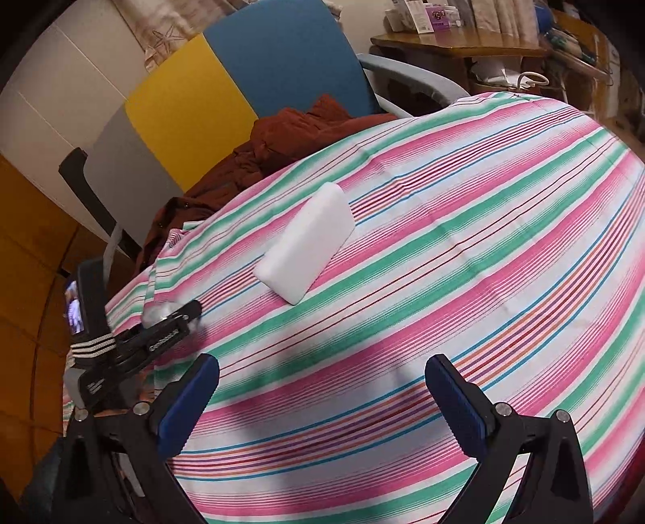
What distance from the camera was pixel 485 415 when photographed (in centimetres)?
6.2

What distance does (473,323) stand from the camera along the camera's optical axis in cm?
15.3

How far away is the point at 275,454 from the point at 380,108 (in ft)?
2.992

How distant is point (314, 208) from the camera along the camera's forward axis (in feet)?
0.610

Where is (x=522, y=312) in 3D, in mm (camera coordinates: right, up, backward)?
(148, -22, -139)

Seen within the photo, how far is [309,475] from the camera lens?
0.479 ft

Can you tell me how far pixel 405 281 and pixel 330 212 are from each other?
0.267 ft

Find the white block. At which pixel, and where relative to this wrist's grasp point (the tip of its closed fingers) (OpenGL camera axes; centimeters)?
[306, 246], offset (-1.3, 6.4, -6.0)

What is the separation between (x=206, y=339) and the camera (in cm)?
24.5

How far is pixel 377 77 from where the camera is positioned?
2.522 feet

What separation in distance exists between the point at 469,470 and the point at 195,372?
17.5cm

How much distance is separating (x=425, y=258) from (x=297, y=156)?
0.233 meters

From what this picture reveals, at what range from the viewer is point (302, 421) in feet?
0.560

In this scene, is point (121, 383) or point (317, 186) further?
point (317, 186)

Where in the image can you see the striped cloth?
[463, 241]

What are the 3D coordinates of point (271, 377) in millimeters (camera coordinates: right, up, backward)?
(-43, -80, -198)

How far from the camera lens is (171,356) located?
0.815 feet

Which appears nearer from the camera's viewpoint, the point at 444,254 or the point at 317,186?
the point at 444,254

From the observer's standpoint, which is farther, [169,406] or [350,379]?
[350,379]
